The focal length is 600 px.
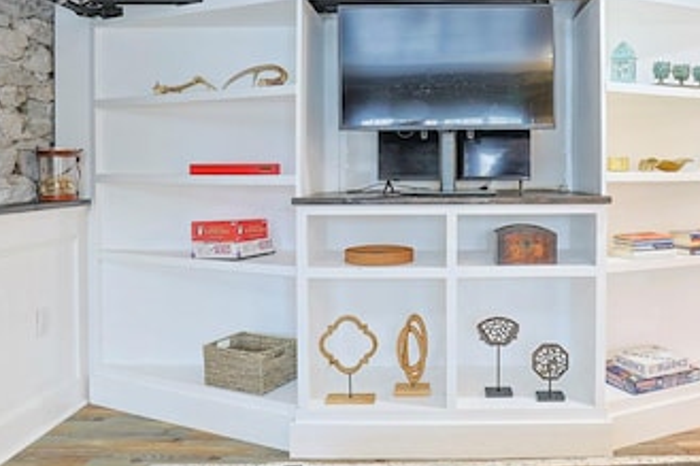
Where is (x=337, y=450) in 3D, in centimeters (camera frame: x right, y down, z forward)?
(-3, 93, 278)

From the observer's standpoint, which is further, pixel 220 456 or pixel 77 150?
pixel 77 150

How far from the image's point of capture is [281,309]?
11.2ft

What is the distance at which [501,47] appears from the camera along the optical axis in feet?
8.62

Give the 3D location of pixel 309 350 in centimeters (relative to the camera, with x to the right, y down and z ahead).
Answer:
(-16, 52, 284)

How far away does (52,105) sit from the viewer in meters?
3.37

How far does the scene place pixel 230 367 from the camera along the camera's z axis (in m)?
3.10

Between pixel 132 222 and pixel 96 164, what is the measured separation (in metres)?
0.36

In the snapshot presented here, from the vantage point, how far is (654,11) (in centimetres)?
275

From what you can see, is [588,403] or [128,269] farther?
[128,269]

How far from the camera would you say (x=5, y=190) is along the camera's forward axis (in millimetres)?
3099

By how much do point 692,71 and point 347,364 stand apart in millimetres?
2333

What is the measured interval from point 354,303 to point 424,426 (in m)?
0.73

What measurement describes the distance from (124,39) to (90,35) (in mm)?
173

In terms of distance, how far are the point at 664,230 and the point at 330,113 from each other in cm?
192

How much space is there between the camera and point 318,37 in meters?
2.97

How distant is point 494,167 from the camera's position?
2.85 m

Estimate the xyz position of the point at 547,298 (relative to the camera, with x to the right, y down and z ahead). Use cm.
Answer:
(103, 33, 302)

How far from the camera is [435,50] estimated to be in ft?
8.74

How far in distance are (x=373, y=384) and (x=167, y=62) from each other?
204 centimetres
